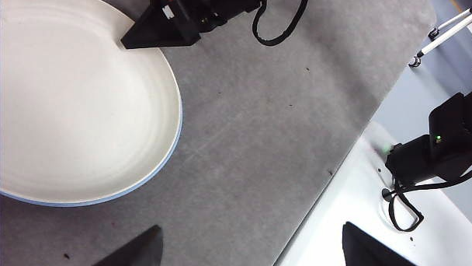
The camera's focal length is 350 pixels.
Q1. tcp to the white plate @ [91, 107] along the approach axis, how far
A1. 215 mm or so.

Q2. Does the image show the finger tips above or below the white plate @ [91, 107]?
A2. The finger tips appear below the white plate @ [91, 107] in the image.

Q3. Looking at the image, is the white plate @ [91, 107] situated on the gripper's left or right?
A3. Should be left.

